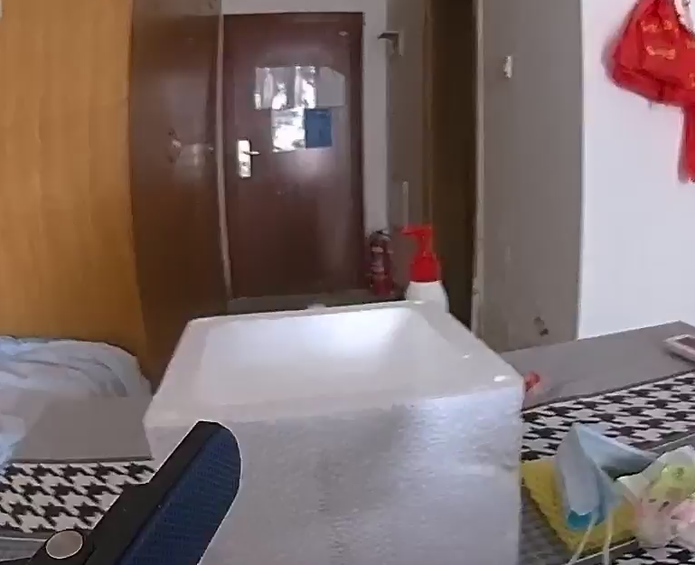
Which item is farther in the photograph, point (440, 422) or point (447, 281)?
point (447, 281)

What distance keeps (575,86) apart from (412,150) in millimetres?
1864

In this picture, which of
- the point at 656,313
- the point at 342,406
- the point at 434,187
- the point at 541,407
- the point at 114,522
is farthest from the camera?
the point at 434,187

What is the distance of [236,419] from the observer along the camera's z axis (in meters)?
0.242

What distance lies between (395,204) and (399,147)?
0.408 metres

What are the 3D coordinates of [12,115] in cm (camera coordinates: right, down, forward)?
(-98.3, -44.6, 132.8)

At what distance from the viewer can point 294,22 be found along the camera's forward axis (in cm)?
375.1

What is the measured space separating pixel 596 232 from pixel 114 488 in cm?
147.7

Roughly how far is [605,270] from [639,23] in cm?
77.2

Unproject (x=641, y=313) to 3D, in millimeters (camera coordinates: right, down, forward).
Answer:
(940, 107, 1618)

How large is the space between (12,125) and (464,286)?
240.1 centimetres

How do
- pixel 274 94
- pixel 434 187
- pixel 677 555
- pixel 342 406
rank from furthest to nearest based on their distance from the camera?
pixel 274 94
pixel 434 187
pixel 677 555
pixel 342 406

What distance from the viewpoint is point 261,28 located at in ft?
12.238

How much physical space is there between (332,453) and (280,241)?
3.887 metres

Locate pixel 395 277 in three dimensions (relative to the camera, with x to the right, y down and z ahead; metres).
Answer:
(0.338, -0.037, 3.932)

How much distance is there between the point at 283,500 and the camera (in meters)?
0.245

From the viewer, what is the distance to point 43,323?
147.2 cm

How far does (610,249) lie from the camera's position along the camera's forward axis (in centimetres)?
155.0

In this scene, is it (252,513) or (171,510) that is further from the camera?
(252,513)

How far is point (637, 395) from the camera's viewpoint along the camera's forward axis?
56.3cm

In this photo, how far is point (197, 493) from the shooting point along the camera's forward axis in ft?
0.321

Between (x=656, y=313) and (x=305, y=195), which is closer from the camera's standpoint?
(x=656, y=313)

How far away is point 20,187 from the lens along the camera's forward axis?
1.377 m
